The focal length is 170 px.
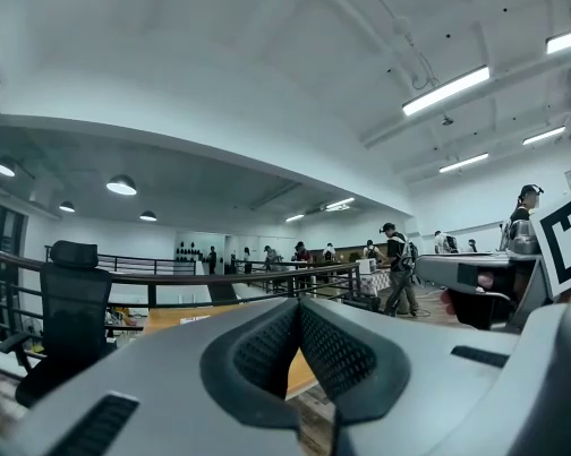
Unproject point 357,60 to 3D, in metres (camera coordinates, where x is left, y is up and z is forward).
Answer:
(-1.137, 2.760, 1.942)

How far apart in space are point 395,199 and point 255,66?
4.67 m

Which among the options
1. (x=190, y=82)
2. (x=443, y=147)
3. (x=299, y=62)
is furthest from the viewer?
(x=443, y=147)

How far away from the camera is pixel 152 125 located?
1302 millimetres

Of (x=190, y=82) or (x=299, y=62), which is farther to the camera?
(x=299, y=62)

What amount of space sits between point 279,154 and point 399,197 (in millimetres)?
4275

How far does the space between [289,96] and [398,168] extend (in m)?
4.32

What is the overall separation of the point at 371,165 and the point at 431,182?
11.150ft

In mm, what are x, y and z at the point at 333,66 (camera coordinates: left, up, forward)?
(-759, 2711, 2110)

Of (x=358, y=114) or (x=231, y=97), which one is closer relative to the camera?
(x=231, y=97)

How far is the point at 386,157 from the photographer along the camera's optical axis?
14.237 ft

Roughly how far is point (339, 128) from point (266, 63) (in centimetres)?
191.0

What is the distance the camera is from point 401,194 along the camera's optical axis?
4754mm

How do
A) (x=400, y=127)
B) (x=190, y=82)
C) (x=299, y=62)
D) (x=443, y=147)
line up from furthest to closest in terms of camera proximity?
(x=443, y=147) > (x=400, y=127) > (x=299, y=62) > (x=190, y=82)

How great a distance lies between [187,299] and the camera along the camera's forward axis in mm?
6315

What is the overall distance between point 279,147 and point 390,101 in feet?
8.96

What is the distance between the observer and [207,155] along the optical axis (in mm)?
1777

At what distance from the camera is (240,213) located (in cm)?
722.5

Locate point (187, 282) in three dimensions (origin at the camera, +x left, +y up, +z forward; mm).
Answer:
(822, -462, 1337)

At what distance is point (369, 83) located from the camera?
91.41 inches

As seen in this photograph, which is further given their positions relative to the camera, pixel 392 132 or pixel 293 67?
pixel 392 132

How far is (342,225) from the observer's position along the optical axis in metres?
6.77

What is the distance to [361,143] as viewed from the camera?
3698 mm
